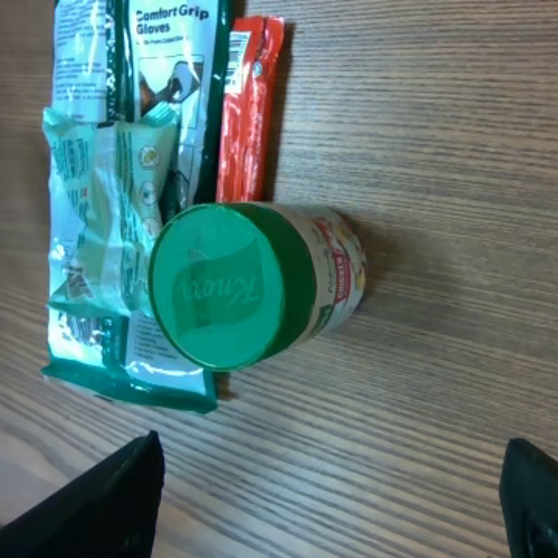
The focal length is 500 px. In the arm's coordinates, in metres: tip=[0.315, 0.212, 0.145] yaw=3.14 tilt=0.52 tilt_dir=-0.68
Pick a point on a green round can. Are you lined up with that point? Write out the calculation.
Green round can: pixel (259, 264)
Where the gripper would land: (468, 319)
Error right in the image ≈ -0.062 m
Error up in the image ≈ 0.030 m
Image right, in the arm's axes = (cos(yaw), sin(yaw)) = (cos(3.14), sin(3.14)) = (-1.000, 0.002)
Image up, in the arm's axes = (-sin(yaw), cos(yaw)) = (-0.002, -1.000)
Move = error right × image right + error up × image up = -0.062 × (-1.000, 0.002) + 0.030 × (-0.002, -1.000) = (0.062, -0.030) m
New position = tip + move = (0.315, 0.212) + (0.062, -0.030) = (0.377, 0.182) m
Length of the move = √(0.062² + (-0.030)²) = 0.069 m
Lined up (within 0.02 m)? 0.069 ≥ 0.02, so no
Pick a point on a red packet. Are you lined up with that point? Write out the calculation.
Red packet: pixel (259, 31)
Where the gripper would land: (468, 319)
Error right in the image ≈ -0.108 m
Error up in the image ≈ 0.143 m
Image right, in the arm's axes = (cos(yaw), sin(yaw)) = (cos(3.14), sin(3.14)) = (-1.000, 0.002)
Image up, in the arm's axes = (-sin(yaw), cos(yaw)) = (-0.002, -1.000)
Move = error right × image right + error up × image up = -0.108 × (-1.000, 0.002) + 0.143 × (-0.002, -1.000) = (0.108, -0.143) m
New position = tip + move = (0.315, 0.212) + (0.108, -0.143) = (0.423, 0.069) m
Length of the move = √(0.108² + (-0.143)²) = 0.179 m
Lined up (within 0.02 m)? 0.179 ≥ 0.02, so no
